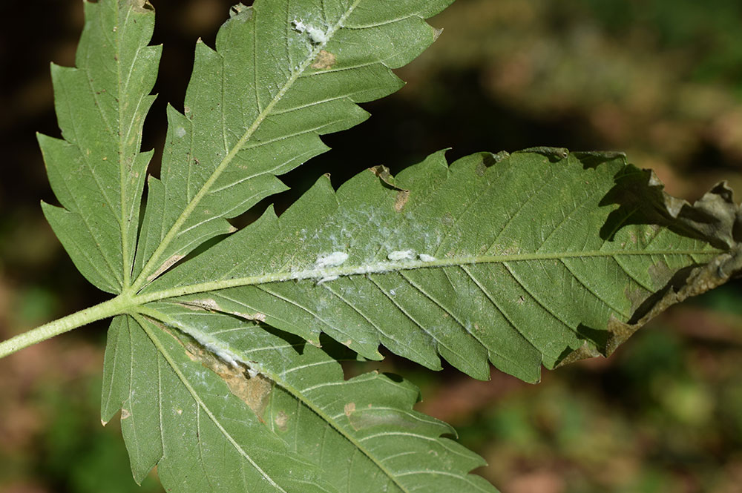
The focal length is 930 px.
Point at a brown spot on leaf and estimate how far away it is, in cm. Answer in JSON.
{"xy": [236, 379], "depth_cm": 12.1}
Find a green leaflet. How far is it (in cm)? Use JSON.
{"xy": [450, 263], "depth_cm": 11.7}
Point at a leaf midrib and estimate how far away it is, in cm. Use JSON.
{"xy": [390, 267], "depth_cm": 11.7}
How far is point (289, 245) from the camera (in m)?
0.119
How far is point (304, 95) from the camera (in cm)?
11.7
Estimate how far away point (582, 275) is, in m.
0.116
